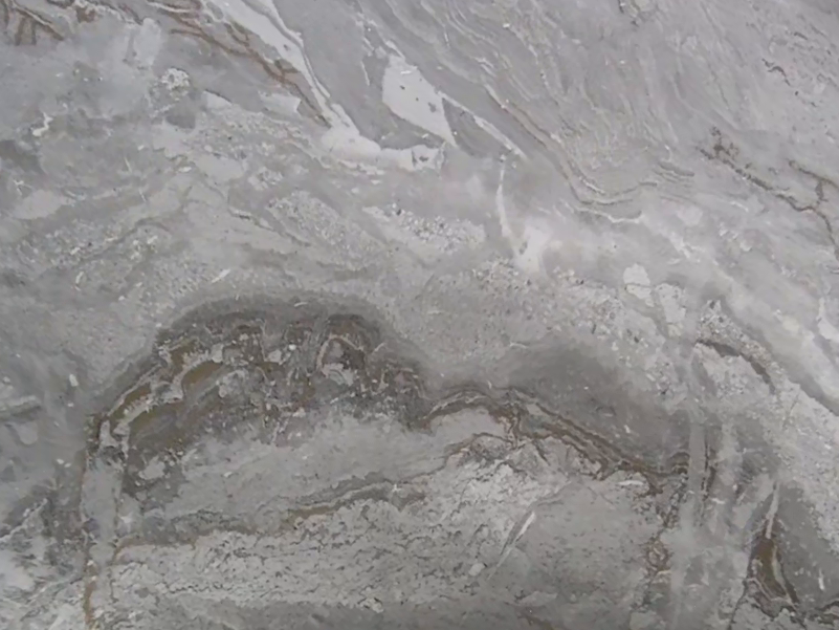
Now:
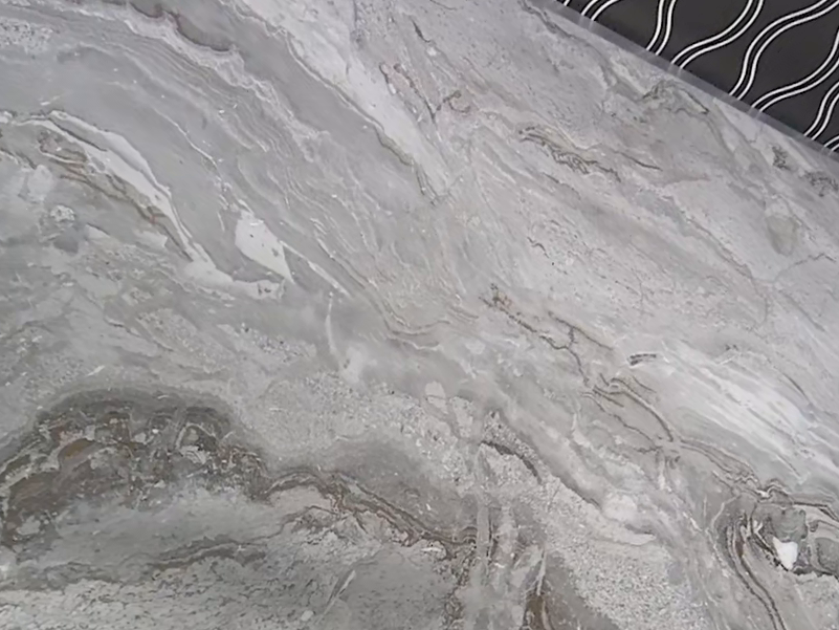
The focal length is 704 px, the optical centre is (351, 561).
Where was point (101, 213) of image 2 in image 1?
[220, 74]
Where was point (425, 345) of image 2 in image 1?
[624, 217]
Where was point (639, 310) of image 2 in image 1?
out of view
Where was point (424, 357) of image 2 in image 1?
[623, 233]
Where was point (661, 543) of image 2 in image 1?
out of view
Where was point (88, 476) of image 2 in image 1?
[217, 406]
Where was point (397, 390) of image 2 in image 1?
[587, 279]
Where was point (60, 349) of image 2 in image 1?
[179, 251]
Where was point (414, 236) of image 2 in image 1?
[610, 70]
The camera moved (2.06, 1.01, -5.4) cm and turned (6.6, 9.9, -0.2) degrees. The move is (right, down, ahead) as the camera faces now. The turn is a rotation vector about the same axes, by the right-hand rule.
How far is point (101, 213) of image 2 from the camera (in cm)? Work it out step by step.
Match in image 1: (220, 74)
Lens distortion: small, but non-square pixels can throw off triangulation
Estimated depth ≈ 31.0 cm
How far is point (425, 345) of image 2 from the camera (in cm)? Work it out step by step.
Match in image 1: (624, 217)
Lens distortion: small, but non-square pixels can throw off triangulation
Estimated depth ≈ 36.3 cm
